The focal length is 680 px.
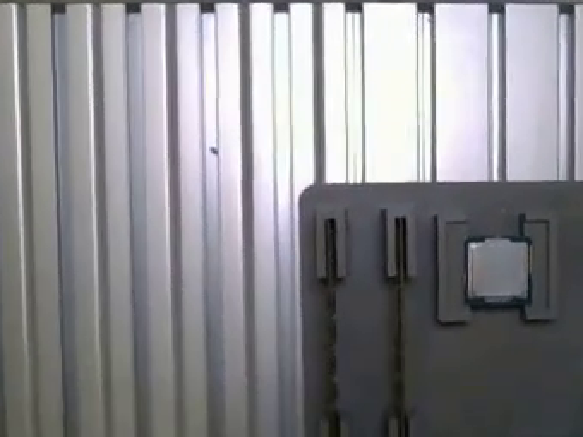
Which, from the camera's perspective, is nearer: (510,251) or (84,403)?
(510,251)

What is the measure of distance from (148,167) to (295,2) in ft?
0.395

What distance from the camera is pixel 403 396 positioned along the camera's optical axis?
357 millimetres

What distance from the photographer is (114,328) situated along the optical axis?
1.238 feet

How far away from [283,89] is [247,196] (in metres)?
0.061

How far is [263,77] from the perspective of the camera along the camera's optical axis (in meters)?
0.379

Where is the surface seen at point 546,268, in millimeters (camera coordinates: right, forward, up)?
(137, 353, -27)

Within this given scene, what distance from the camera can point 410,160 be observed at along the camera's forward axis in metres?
0.373

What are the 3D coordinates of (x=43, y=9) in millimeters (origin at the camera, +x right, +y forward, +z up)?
(-132, 384, 112)

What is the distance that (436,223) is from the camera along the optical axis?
1.185 feet

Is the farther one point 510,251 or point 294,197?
point 294,197

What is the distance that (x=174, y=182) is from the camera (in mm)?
381

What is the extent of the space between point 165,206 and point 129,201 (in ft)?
0.064

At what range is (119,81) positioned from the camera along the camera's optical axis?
0.382 meters

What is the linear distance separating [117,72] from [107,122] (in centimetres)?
2.7

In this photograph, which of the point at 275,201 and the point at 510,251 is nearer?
the point at 510,251

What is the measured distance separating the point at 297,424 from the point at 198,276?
99mm

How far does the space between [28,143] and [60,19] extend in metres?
0.070

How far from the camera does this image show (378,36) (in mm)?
376

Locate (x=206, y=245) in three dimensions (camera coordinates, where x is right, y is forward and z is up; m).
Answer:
(-0.046, 0.378, -0.016)

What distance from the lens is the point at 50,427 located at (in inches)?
14.79
